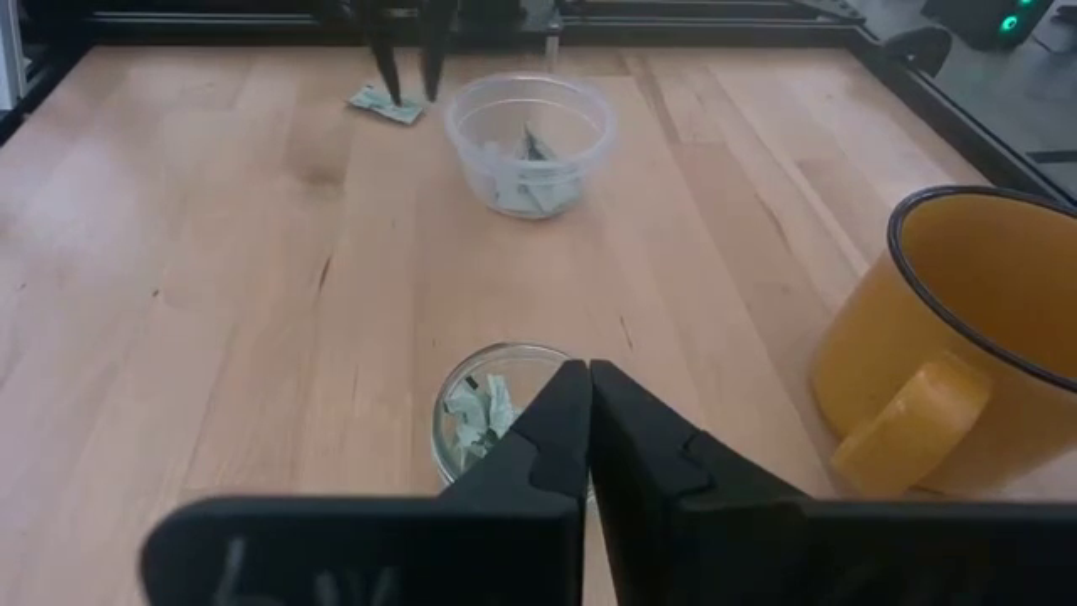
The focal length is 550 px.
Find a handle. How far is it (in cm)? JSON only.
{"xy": [899, 445], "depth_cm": 18.8}
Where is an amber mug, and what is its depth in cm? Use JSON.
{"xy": [944, 381], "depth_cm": 18.4}
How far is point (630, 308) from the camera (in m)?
0.302
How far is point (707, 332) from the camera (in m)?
0.294
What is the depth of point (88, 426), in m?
0.236
